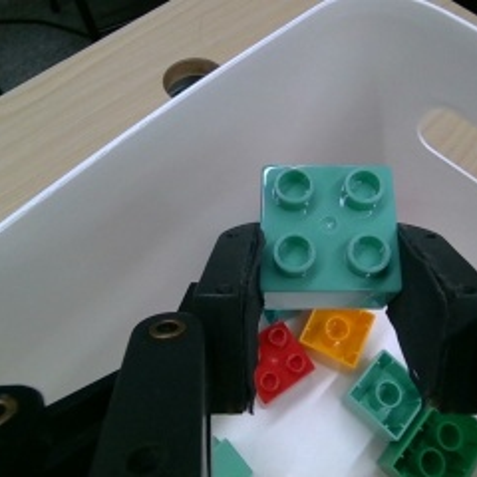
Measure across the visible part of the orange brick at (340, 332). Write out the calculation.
True span ≈ 3.2 cm
Opposite edges: (309, 321), (365, 342)
Span in the image = √((365 − 309)² + (342 − 321)²) = 60 px
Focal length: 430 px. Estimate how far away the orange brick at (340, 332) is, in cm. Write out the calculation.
Depth = focal length × true span ÷ span in the image = 430 × 3.2 ÷ 60 = 22.9 cm
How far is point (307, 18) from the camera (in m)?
0.152
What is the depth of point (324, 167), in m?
0.115
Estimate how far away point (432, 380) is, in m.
0.079
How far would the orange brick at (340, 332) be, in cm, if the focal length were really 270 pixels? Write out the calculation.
Depth = focal length × true span ÷ span in the image = 270 × 3.2 ÷ 60 = 14.4 cm
